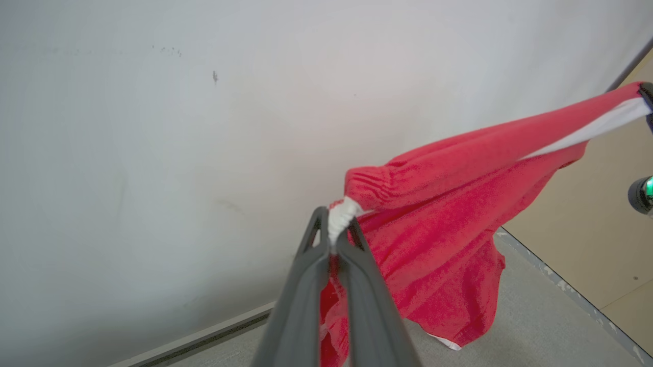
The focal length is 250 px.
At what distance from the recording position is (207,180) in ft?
0.836

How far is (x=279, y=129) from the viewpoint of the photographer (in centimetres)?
24.7

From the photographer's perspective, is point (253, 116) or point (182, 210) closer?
point (253, 116)

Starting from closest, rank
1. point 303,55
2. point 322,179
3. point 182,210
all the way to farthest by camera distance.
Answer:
1. point 303,55
2. point 182,210
3. point 322,179

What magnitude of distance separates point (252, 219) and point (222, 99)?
0.165 meters

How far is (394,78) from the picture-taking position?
25.7cm

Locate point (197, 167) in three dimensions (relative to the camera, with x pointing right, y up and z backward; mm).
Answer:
(-122, 8, -241)

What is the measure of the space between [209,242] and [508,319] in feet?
1.618

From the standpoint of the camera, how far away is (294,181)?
302 millimetres

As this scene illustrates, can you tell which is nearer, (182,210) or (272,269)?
(182,210)

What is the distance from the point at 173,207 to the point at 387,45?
26.7 cm

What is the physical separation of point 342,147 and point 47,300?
0.398 m

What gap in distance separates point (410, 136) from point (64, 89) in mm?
330

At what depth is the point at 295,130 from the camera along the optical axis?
254 mm

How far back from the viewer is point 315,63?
0.710ft

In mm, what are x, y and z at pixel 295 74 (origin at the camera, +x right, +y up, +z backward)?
(-25, 87, -216)

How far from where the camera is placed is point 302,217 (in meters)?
0.357

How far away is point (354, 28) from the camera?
0.209m

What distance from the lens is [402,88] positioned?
27.0 centimetres

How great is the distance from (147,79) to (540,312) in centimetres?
68.1

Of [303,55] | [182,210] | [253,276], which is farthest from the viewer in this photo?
[253,276]

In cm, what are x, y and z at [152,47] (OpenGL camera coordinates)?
(-11.6, 8.6, -16.6)
